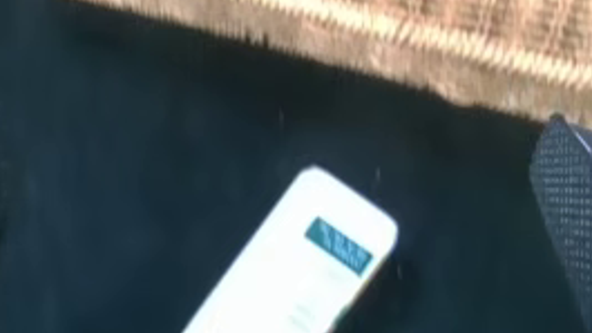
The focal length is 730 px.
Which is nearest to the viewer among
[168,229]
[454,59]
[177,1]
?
[454,59]

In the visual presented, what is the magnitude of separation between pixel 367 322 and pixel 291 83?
0.337 ft

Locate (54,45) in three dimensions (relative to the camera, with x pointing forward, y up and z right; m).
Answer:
(0.321, 0.055, -0.110)

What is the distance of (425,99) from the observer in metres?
0.30

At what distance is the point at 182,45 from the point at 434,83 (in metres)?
0.11

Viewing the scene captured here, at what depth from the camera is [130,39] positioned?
1.044ft

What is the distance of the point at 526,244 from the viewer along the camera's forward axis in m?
0.29

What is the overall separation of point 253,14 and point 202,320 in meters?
0.12

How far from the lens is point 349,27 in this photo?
0.24 metres

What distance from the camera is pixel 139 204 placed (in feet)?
1.01

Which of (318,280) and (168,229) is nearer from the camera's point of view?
(318,280)

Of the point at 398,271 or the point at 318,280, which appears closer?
the point at 318,280

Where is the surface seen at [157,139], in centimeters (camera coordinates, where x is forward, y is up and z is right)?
(31.1, 1.2, -6.1)

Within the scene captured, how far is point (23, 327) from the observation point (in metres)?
0.31

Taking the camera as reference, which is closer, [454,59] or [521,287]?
[454,59]

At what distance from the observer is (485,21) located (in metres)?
0.30

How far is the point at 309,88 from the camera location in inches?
12.12

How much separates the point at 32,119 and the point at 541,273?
0.22m

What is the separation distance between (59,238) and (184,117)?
0.08m

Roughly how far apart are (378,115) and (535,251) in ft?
0.26

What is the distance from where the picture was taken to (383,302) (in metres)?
0.29

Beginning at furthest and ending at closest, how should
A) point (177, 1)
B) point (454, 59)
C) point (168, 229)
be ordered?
point (168, 229)
point (177, 1)
point (454, 59)

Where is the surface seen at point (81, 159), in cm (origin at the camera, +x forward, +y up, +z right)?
(31.3, 0.3, -9.5)
